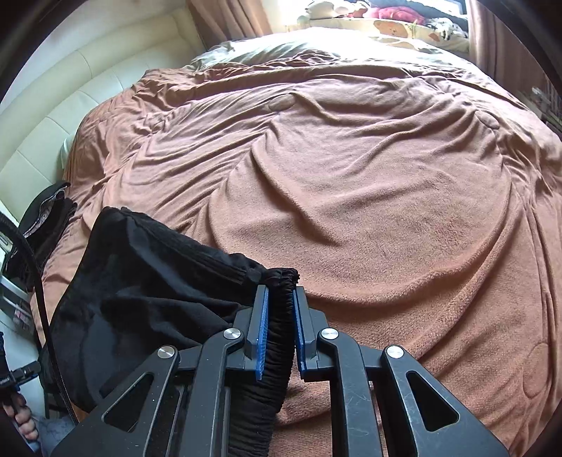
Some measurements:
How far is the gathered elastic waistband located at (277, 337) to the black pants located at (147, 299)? 105 mm or so.
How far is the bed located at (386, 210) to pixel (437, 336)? 116 mm or so.
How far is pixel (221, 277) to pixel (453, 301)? 160 mm or so.
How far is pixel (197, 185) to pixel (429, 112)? 360 mm or so.
